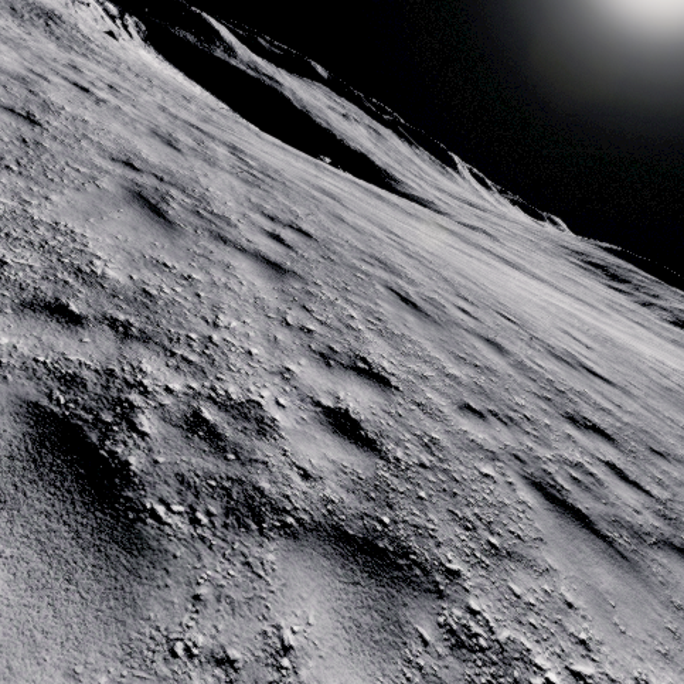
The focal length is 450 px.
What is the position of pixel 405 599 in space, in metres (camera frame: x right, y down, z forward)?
(0.38, 1.48, 2.72)

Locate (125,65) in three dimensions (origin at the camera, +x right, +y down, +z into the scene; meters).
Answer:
(-21.74, -27.96, 45.16)

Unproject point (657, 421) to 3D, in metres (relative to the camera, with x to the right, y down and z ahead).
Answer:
(6.34, 1.57, 8.83)

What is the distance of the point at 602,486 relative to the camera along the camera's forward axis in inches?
204

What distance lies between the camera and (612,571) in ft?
12.7

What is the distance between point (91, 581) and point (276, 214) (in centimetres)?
698

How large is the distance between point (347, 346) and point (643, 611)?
3.47 metres

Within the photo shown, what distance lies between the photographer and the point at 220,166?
359 inches

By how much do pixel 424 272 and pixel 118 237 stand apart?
6932 mm

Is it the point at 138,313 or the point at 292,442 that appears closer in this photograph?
the point at 292,442

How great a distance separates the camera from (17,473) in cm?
231

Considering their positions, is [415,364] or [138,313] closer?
[138,313]

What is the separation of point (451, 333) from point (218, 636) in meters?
5.82

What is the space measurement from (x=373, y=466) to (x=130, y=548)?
180 cm

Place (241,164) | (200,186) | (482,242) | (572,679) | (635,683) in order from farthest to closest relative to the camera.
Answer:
(482,242), (241,164), (200,186), (635,683), (572,679)

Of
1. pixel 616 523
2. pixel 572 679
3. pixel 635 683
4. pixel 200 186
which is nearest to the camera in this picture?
pixel 572 679

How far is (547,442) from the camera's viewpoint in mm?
5470

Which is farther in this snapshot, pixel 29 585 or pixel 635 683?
pixel 635 683

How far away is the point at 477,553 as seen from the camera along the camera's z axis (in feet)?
10.9

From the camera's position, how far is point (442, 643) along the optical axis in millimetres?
2599

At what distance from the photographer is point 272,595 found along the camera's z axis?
239 centimetres

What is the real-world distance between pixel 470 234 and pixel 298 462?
64258 mm

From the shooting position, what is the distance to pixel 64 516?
225cm
